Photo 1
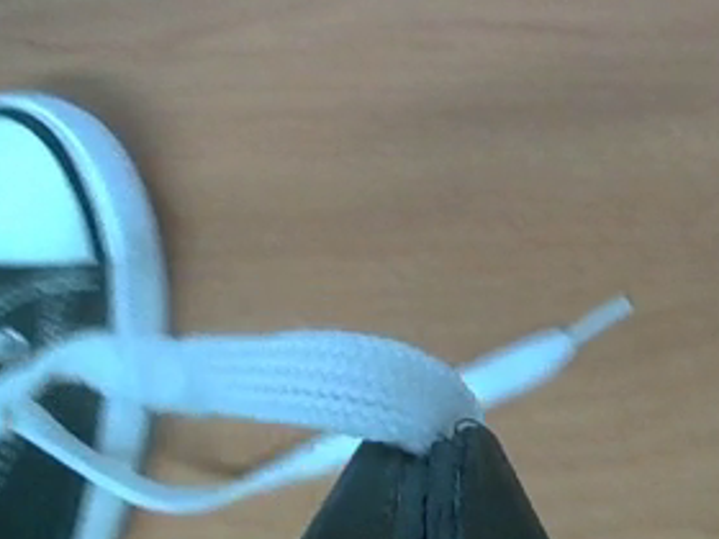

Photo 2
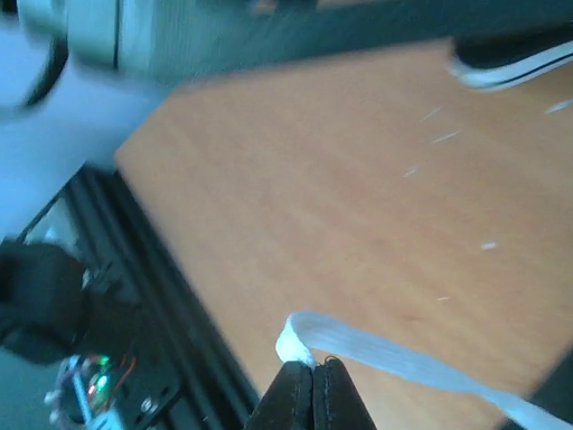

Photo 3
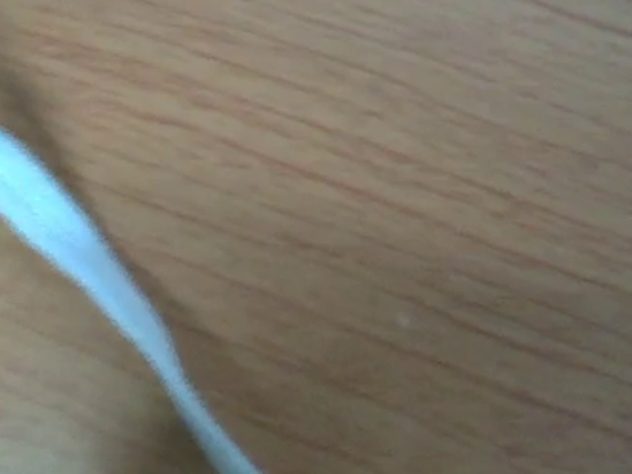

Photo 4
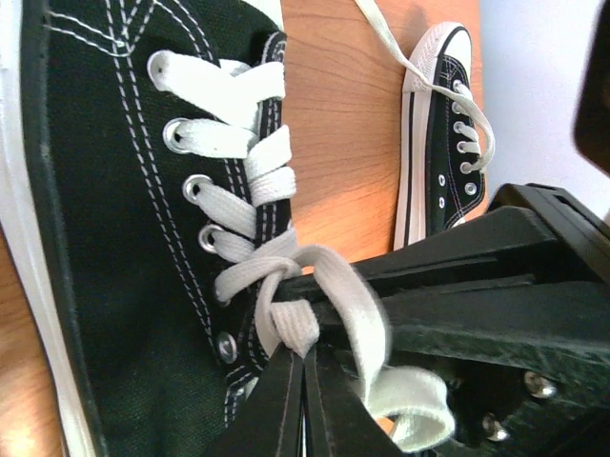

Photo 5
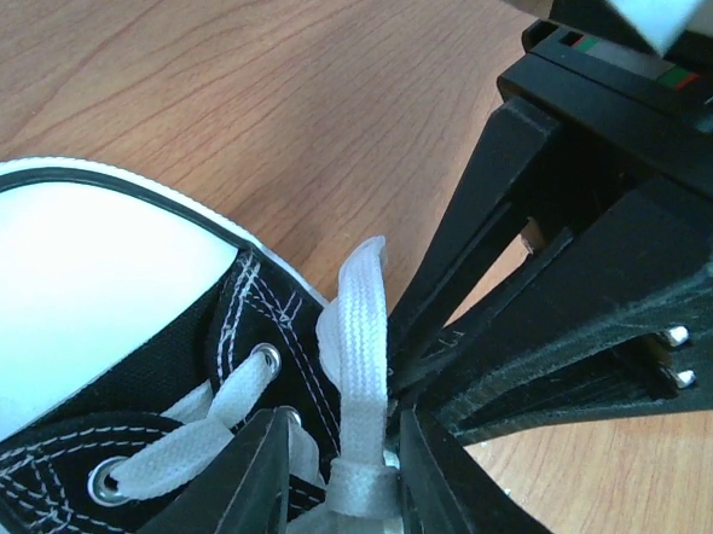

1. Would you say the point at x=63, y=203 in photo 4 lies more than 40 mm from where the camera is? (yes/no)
yes
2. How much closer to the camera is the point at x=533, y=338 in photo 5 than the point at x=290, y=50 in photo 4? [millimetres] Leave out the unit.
105
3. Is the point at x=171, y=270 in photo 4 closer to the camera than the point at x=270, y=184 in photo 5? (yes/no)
yes
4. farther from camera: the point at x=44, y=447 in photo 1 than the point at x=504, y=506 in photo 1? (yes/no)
yes
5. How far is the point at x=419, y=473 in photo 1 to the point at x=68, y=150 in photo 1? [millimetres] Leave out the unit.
228
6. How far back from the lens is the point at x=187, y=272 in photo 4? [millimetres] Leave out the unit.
110
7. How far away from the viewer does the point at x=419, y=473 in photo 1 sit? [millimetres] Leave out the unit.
88
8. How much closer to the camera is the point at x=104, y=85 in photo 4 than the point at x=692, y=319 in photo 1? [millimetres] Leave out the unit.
172
